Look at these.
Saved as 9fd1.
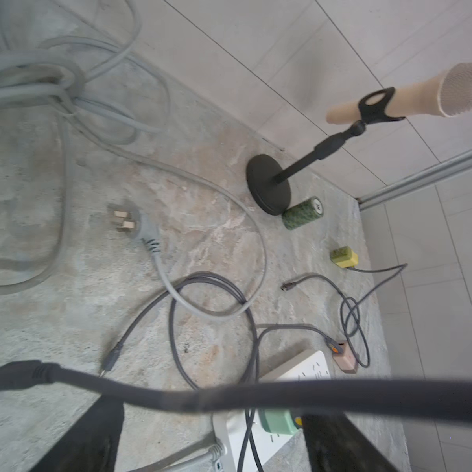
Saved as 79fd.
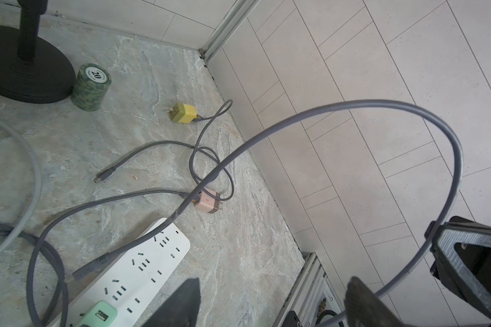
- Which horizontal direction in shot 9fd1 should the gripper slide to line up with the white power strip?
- Right.
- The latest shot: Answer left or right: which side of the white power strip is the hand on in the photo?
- Right.
